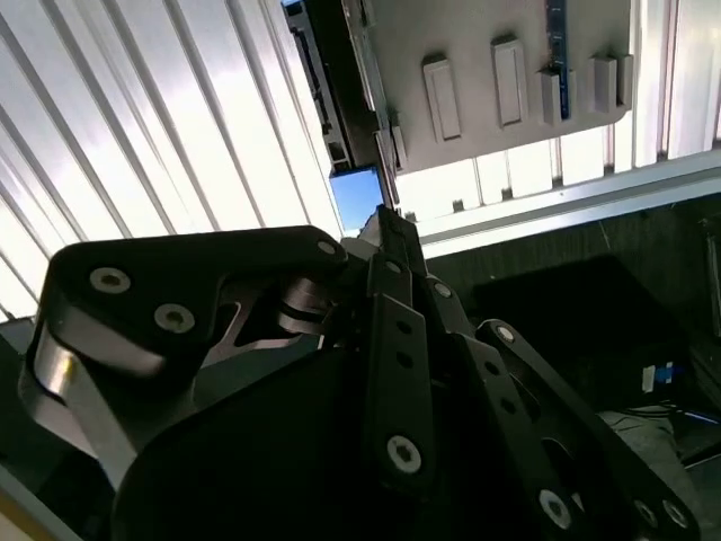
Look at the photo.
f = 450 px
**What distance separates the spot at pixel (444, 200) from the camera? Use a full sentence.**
The range from the camera to the spot at pixel (444, 200) is 361 mm.

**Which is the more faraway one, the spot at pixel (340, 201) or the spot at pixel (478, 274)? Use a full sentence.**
As for the spot at pixel (340, 201) and the spot at pixel (478, 274), the farther away is the spot at pixel (478, 274).

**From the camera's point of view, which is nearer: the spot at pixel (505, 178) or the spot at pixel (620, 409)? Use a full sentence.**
Of the spot at pixel (505, 178) and the spot at pixel (620, 409), the one in front from the camera's view is the spot at pixel (505, 178).

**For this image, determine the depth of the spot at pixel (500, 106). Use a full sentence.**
The spot at pixel (500, 106) lies at roughly 308 mm from the camera.

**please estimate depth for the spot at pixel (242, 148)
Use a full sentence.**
Relative to the camera, the spot at pixel (242, 148) sits at a depth of 343 mm.

